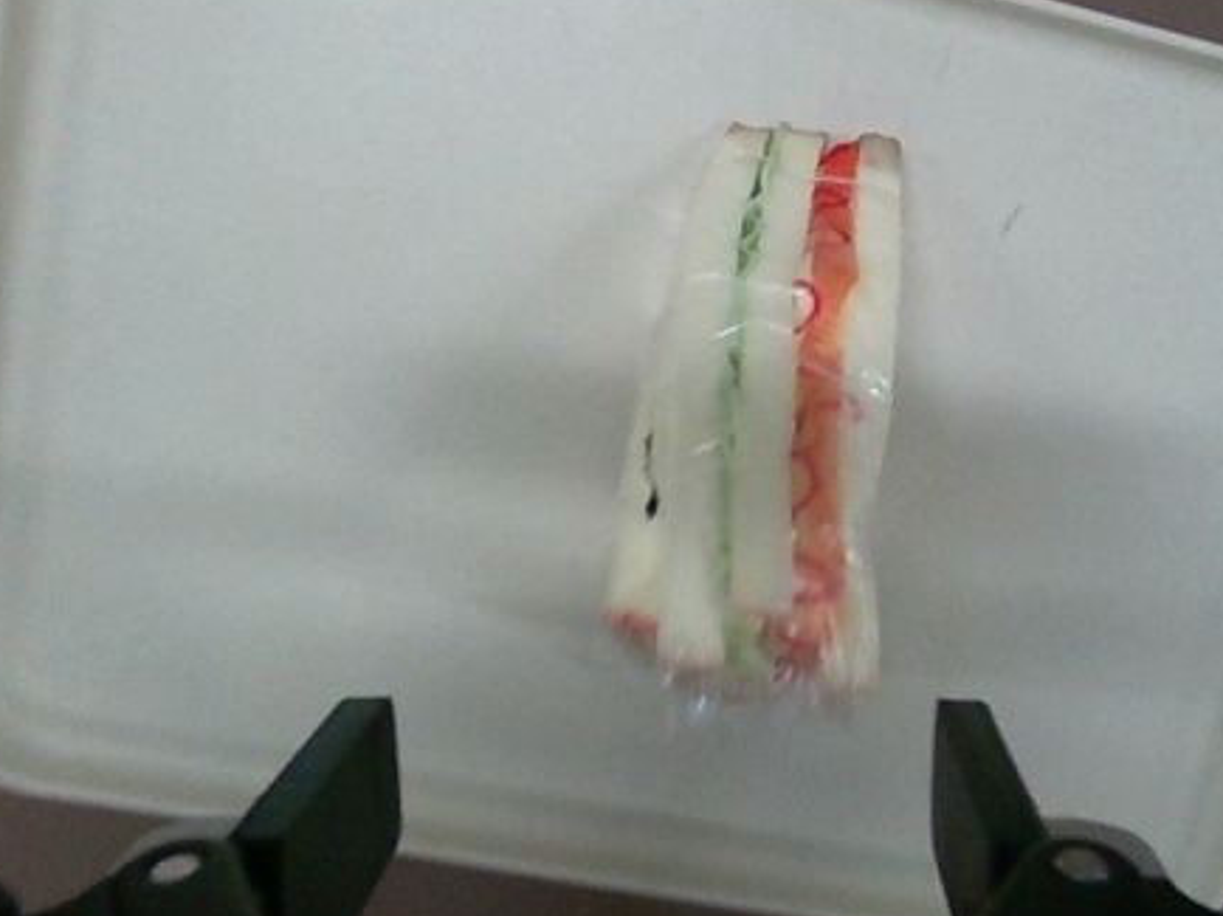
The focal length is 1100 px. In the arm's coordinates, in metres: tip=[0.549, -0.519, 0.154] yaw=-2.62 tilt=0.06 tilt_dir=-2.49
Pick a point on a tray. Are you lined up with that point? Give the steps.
Tray: pixel (356, 105)
Where the gripper would land: (674, 569)
Offset right in the picture: about -0.079 m
Offset up in the picture: about 0.104 m
Picture right, in the arm's axes = (cos(yaw), sin(yaw)) = (cos(-2.62), sin(-2.62)) = (-0.867, -0.498)
Picture up, in the arm's axes = (-sin(yaw), cos(yaw)) = (0.498, -0.867)
Move = offset right * picture right + offset up * picture up = -0.079 * (-0.867, -0.498) + 0.104 * (0.498, -0.867) = (0.120, -0.051) m
Goal = tip + move = (0.549, -0.519) + (0.120, -0.051) = (0.669, -0.570) m
Length of the move = sqrt(0.120^2 + (-0.051)^2) = 0.130 m
Lined up (within 0.02 m)? 0.130 >= 0.02, so no
